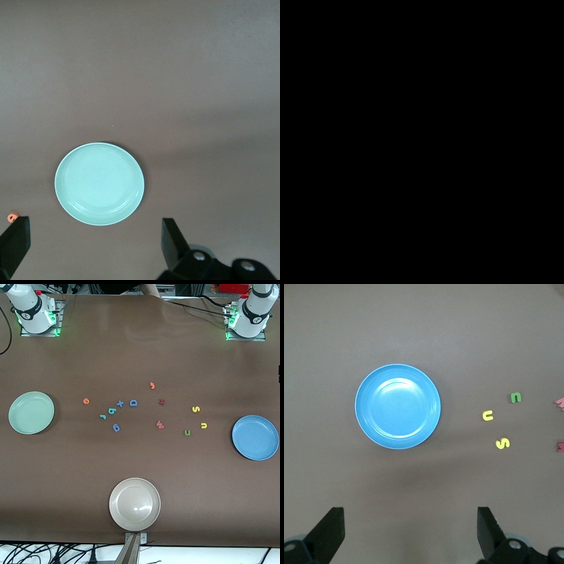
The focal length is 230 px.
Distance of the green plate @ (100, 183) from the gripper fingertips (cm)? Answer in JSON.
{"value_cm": 35.9}
